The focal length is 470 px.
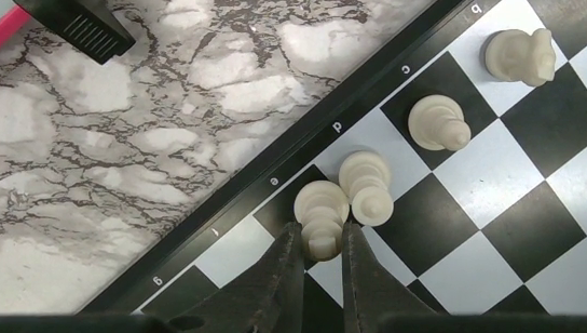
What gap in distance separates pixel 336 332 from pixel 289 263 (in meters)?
0.10

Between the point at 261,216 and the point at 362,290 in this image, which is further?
the point at 261,216

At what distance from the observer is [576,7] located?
0.15 m

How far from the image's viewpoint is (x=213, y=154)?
195mm

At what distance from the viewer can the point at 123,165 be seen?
200mm

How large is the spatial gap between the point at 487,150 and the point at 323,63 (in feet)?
0.23

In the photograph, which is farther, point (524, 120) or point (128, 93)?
point (128, 93)

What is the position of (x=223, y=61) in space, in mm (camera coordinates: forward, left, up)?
(186, 26, 41)

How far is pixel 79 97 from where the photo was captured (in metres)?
0.19

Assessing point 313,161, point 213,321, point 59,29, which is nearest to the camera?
point 213,321

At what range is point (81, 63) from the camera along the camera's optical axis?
0.19 m

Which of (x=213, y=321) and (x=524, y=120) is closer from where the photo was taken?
(x=213, y=321)

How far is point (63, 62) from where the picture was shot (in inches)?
7.50

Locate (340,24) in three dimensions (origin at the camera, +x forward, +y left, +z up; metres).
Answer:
(0.178, -0.018, 0.054)

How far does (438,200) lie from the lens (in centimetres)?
17.5

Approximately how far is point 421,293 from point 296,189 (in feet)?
0.22

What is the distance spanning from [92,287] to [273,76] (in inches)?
4.85

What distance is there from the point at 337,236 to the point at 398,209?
4.7cm

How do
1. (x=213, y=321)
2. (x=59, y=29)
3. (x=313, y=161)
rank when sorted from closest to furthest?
(x=213, y=321)
(x=59, y=29)
(x=313, y=161)

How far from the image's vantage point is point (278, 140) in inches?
6.94

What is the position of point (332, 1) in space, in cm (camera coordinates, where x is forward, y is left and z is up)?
(17.6, -1.5, 6.2)

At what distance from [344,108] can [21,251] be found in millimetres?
153

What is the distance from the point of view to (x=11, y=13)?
0.16m
